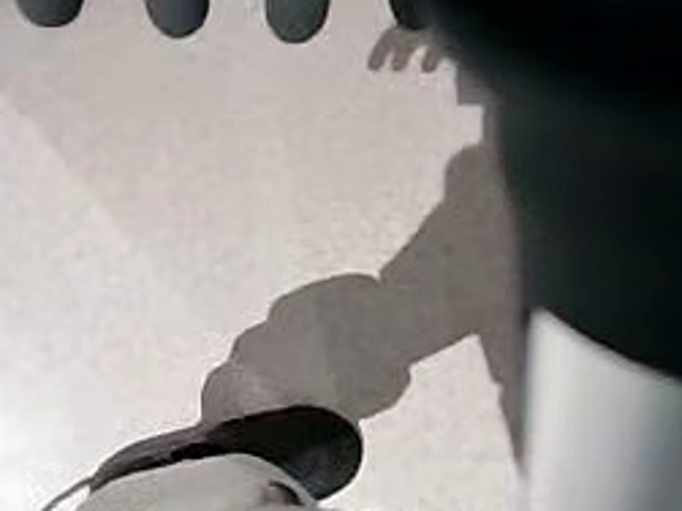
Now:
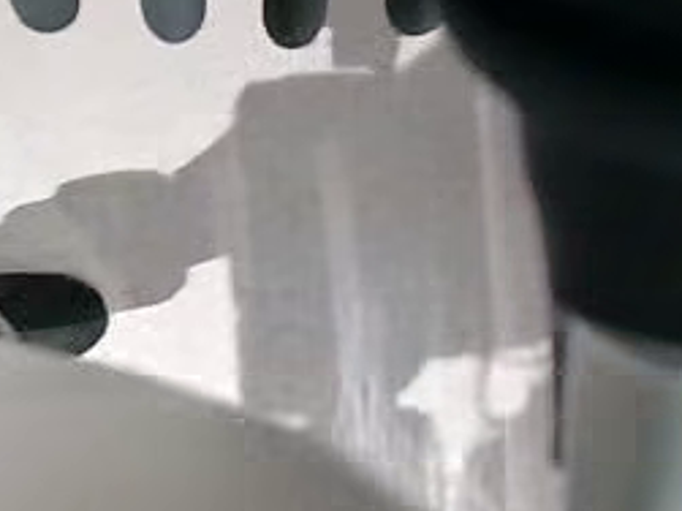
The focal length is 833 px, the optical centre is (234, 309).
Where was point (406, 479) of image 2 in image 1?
out of view
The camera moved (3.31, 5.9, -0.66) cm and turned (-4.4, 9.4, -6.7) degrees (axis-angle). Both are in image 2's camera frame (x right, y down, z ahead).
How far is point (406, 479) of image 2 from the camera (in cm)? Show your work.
In image 1: out of view, so can't triangulate
Depth ~ 70.1 cm
